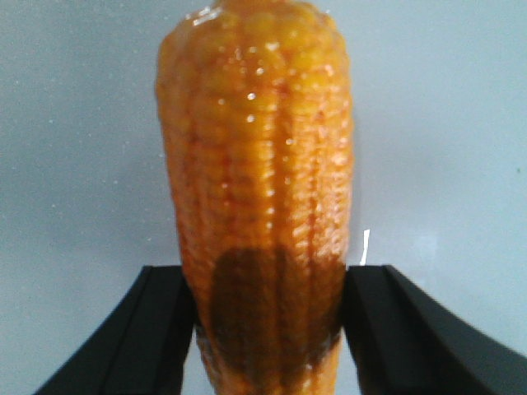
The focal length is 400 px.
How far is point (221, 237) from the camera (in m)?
0.09
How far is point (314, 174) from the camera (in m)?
0.09
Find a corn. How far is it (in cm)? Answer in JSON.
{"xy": [253, 82], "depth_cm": 7.7}
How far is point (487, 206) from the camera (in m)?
0.13
